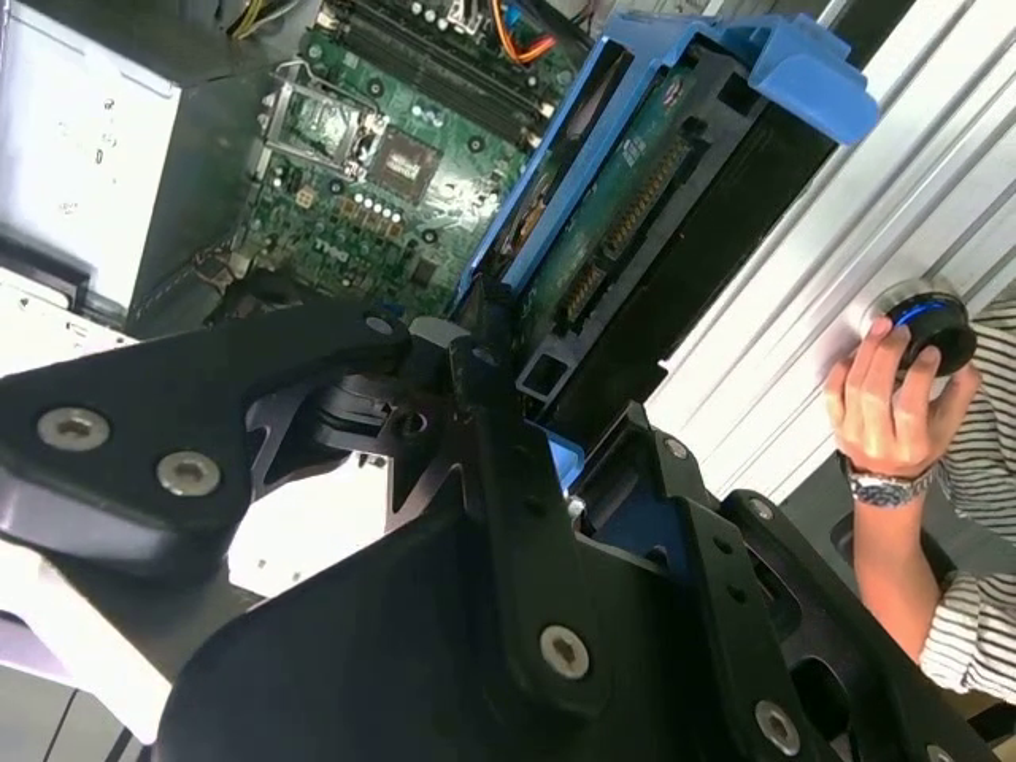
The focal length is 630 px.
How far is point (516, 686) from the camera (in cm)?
5.8
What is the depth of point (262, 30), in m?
0.412
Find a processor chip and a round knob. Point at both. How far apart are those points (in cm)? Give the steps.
Processor chip: pixel (407, 162), depth ≈ 44.1 cm
Round knob: pixel (929, 308), depth ≈ 46.7 cm
Difference in the image plane ≈ 39.9 cm
Depth difference = 46.7 - 44.1 = 2.6 cm
Distance = sqrt(difference in the image plane^2 + depth difference^2) = sqrt(39.9^2 + 2.6^2) = 40.0 cm
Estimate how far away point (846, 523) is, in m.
0.694
